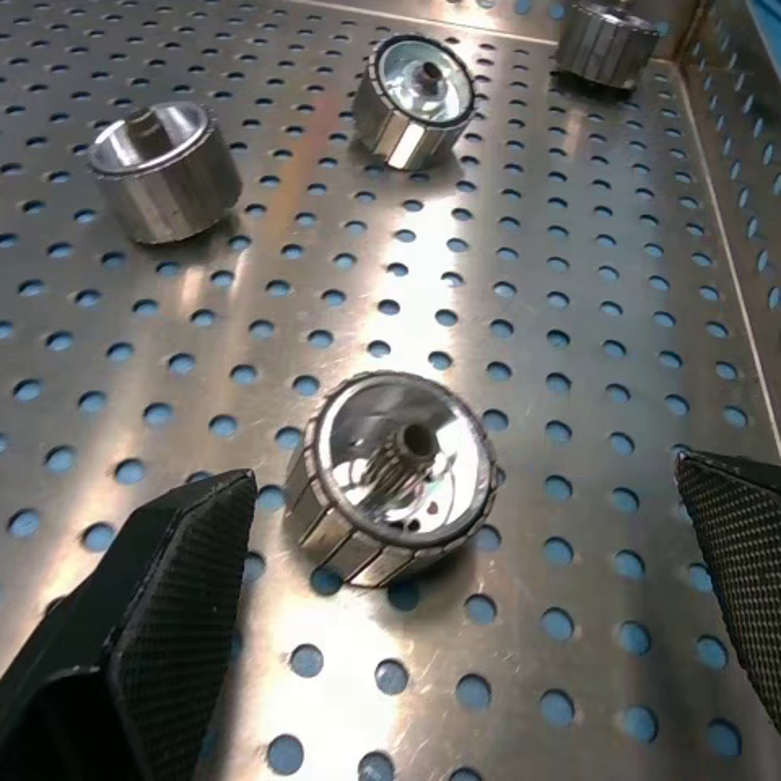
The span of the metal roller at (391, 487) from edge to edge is 3.5 cm.
